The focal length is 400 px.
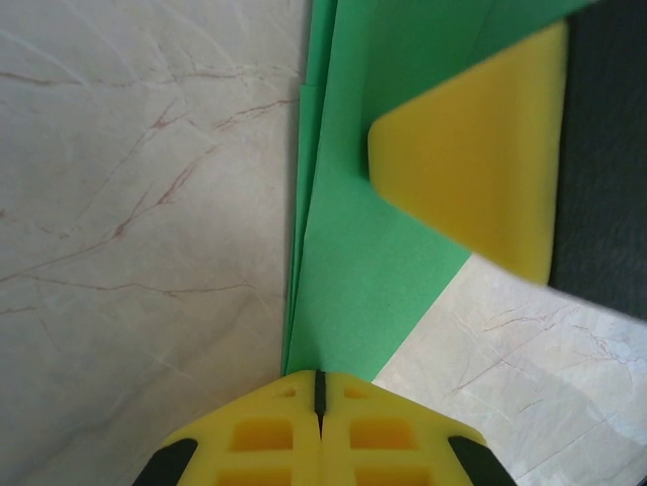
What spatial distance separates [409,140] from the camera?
0.234ft

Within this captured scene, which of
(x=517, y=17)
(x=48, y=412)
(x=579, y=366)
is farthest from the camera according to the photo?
(x=579, y=366)

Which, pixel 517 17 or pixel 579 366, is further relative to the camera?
pixel 579 366

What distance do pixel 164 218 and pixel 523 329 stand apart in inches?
5.24

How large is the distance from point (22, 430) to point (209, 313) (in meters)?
0.034

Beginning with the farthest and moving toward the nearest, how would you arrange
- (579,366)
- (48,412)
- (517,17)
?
(579,366) → (517,17) → (48,412)

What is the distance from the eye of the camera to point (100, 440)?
6.9 cm

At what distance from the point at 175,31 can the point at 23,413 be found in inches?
2.55

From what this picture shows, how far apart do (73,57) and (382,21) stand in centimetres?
5.7

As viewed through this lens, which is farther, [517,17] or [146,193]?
[517,17]

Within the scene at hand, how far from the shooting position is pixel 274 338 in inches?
3.36

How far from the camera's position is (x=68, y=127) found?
57mm

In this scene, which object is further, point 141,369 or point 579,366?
point 579,366

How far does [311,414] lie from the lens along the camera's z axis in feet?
0.231

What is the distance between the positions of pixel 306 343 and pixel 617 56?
0.072 metres

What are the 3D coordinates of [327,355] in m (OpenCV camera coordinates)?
(0.001, 0.026, 0.094)

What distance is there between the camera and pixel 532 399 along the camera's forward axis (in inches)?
6.49

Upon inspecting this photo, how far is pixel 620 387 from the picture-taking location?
0.739 feet

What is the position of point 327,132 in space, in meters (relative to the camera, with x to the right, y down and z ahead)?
(0.001, -0.022, 0.080)

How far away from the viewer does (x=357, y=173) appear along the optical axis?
86 mm

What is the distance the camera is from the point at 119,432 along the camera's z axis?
0.233ft

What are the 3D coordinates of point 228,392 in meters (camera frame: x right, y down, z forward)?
(-0.020, 0.031, 0.082)
